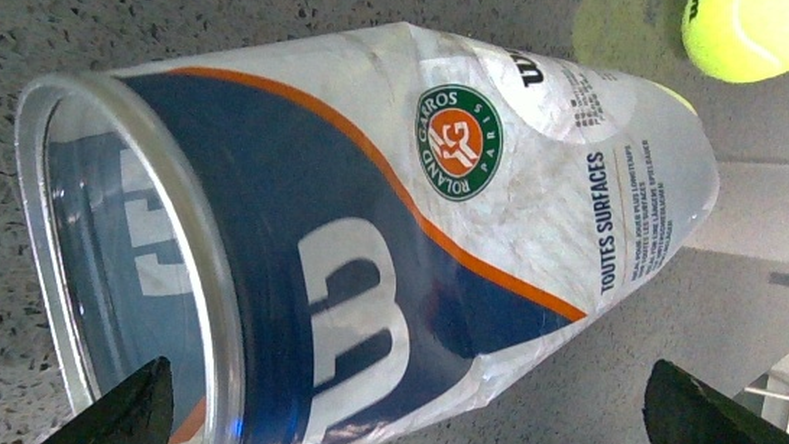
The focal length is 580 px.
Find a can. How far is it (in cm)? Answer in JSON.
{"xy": [356, 226], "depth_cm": 10.3}
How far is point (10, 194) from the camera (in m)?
0.119
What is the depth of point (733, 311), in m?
0.510
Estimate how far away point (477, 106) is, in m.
0.132
